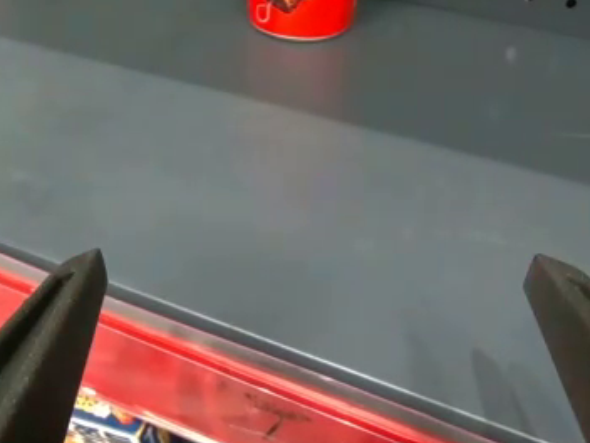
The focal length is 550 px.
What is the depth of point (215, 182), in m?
0.219
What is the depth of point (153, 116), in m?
0.247
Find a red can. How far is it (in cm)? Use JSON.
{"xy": [304, 12], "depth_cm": 29.9}
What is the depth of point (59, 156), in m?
0.227
